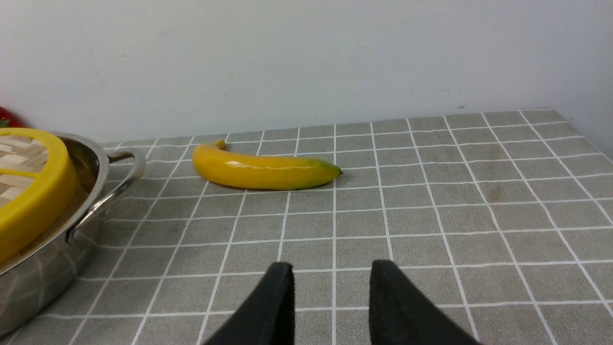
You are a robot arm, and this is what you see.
Measured from the camera, the spot at pixel (x=85, y=97) sits behind the pot at (x=58, y=249) by twenty-five centimetres.
Measured from the camera, the spot at pixel (x=255, y=204) is forty-two centimetres away.
Ranking the spot at pixel (x=289, y=287) and the spot at pixel (x=519, y=65) by depth, the farther comes out as the spot at pixel (x=519, y=65).
